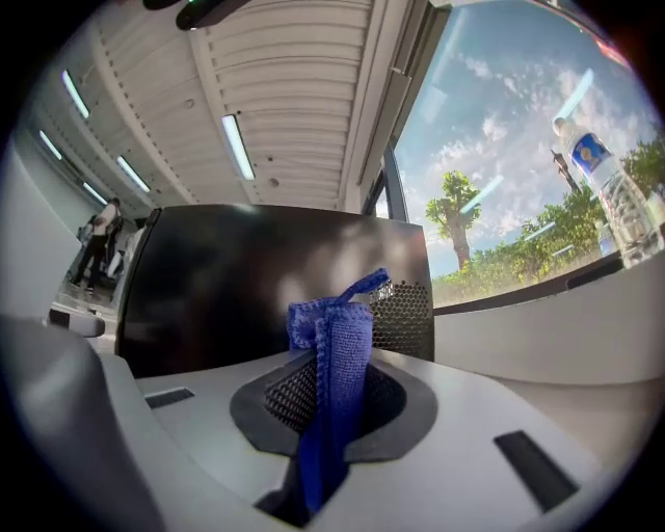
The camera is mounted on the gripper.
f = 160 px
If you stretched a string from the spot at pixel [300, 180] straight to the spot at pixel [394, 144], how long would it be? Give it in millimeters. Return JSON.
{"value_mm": 2158}
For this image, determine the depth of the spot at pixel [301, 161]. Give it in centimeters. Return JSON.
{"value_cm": 252}
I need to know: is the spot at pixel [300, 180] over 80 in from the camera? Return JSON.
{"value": true}
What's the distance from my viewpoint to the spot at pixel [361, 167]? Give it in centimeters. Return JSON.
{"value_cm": 228}
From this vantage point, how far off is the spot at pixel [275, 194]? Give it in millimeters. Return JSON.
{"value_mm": 3349}
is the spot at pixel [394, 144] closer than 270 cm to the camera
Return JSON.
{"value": true}
